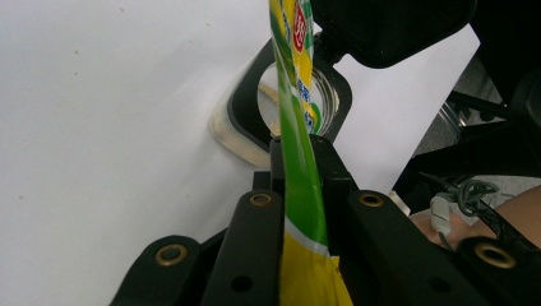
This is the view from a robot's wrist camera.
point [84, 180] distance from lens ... 0.20 m
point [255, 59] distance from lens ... 0.17 m
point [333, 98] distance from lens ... 0.19 m
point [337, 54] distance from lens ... 0.19 m
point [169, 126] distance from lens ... 0.23 m
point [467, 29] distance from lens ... 0.38 m
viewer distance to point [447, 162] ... 0.49 m
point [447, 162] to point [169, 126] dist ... 0.48 m
